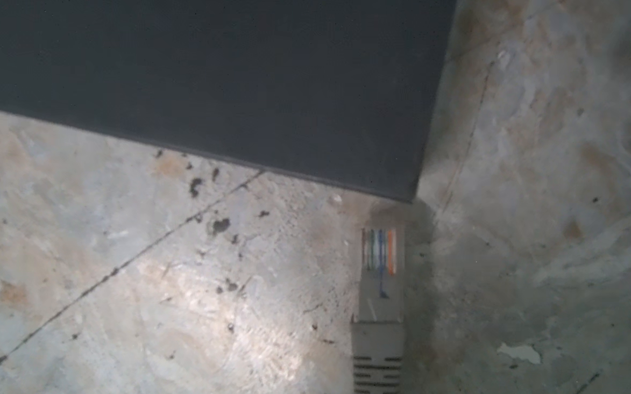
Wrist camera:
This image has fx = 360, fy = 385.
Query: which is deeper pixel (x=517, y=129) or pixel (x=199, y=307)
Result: pixel (x=199, y=307)
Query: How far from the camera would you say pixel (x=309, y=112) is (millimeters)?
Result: 69 millimeters
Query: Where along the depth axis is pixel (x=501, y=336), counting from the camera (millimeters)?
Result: 87 millimeters
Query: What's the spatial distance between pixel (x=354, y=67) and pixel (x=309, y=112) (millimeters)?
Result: 11 millimeters
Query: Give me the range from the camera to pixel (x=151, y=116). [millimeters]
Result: 76 millimeters
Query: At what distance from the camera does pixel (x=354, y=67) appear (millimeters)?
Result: 67 millimeters
